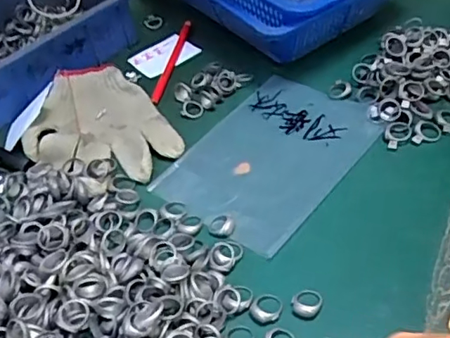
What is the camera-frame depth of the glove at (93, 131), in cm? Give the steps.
Opposite edges: (21, 140), (183, 140)
Real size across the line of sight ≈ 16.5 cm
Apparent size = 183 - 21 = 162 px
Focal length ≈ 550 px
Depth = focal length · real size / apparent size = 550 · 16.5 / 162 = 56.0 cm
